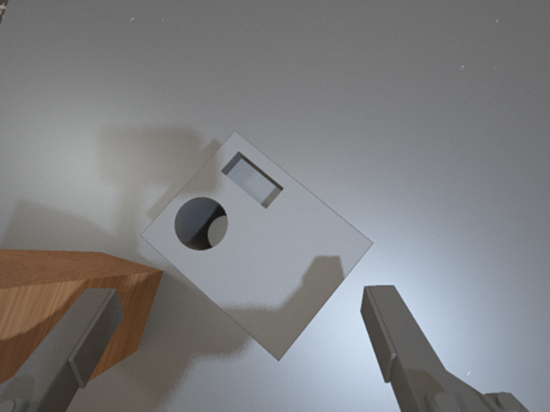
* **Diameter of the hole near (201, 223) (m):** 0.027 m
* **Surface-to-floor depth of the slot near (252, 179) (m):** 0.013 m
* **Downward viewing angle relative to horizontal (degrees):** 81°
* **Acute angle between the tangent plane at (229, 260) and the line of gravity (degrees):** 90°
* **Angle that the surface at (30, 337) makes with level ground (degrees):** 90°
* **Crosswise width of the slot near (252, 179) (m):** 0.014 m
